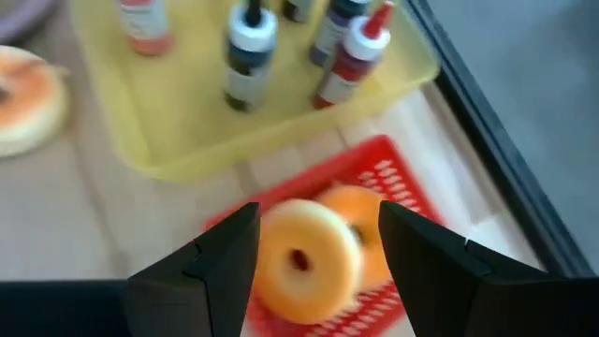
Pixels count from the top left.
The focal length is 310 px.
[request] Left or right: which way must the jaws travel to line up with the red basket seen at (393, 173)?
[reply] Right
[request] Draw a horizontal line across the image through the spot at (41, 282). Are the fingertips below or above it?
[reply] Above
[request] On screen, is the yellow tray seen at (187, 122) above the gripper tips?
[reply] Yes
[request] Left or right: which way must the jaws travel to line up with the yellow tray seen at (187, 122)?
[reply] Left
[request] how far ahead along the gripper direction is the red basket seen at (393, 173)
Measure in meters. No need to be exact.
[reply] Roughly 0.13 meters
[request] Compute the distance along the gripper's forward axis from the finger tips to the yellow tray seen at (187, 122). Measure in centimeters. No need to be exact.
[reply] Roughly 16 centimeters
